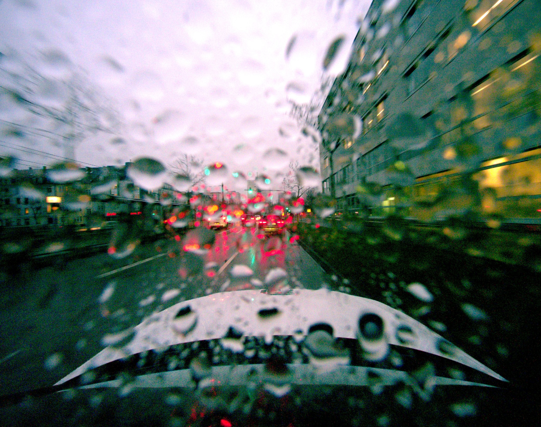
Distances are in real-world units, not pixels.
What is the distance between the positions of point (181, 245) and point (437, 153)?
15029mm

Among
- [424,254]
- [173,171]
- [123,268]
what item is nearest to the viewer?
[424,254]

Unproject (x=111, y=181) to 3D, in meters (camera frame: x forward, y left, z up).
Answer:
(61.59, 49.38, 9.11)

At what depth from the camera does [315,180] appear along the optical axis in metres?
20.9

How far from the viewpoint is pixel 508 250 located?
4.53m

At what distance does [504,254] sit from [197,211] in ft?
78.7

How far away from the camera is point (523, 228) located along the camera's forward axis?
7.55 m

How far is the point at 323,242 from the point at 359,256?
329cm

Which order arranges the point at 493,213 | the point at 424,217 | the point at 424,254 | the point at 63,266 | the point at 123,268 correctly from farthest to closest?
the point at 424,217 > the point at 493,213 > the point at 63,266 > the point at 123,268 > the point at 424,254

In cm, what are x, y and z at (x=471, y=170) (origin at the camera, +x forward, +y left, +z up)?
(949, -925, 196)

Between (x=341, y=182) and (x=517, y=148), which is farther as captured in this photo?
(x=341, y=182)

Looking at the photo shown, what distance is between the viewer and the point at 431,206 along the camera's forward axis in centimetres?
1237

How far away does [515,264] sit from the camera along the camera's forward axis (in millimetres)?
3499

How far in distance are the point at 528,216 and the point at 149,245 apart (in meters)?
16.8

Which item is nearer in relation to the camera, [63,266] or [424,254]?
[424,254]

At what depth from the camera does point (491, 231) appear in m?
7.48

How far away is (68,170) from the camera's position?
9002 millimetres

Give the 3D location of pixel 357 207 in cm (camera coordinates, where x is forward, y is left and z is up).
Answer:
(2278, -939, 48)

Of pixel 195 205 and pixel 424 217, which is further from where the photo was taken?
pixel 195 205

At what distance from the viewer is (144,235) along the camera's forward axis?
1321cm

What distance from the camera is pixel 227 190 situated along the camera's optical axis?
3644 cm

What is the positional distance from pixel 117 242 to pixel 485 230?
1687 centimetres

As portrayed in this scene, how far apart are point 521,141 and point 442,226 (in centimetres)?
472
